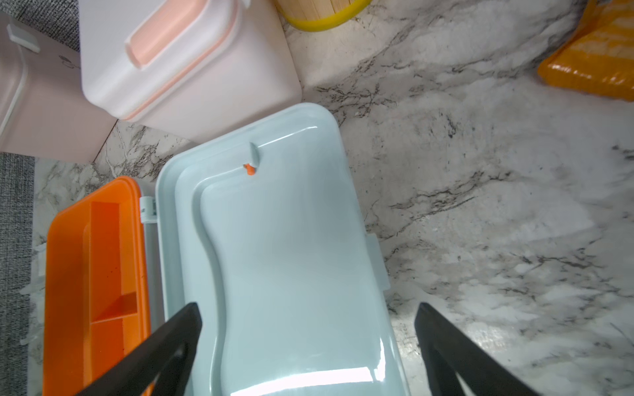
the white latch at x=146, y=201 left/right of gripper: left
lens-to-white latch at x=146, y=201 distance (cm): 19
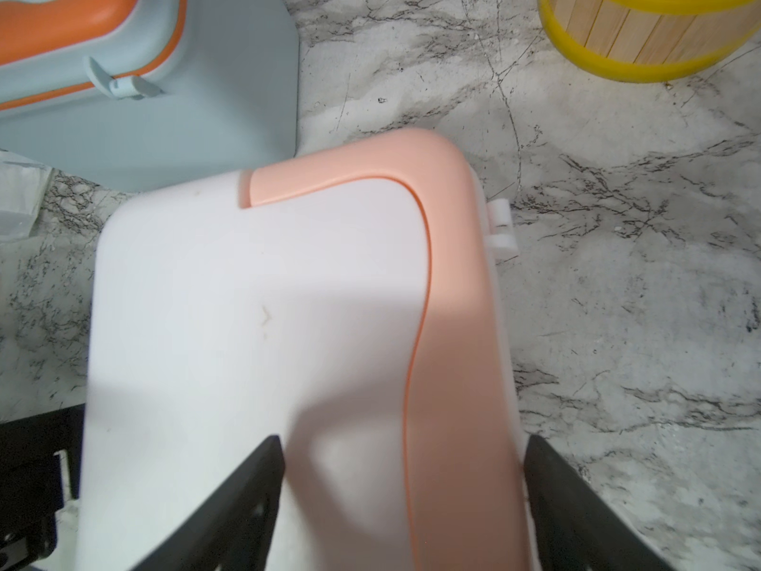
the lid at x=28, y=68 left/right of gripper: left
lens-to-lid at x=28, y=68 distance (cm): 17
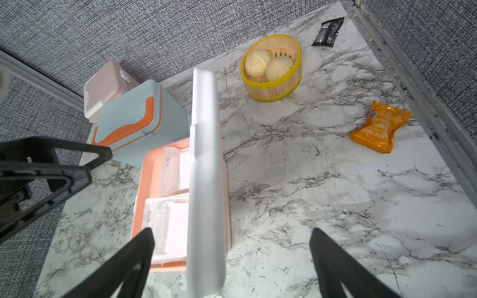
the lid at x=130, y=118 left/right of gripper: left
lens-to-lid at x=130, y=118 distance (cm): 43
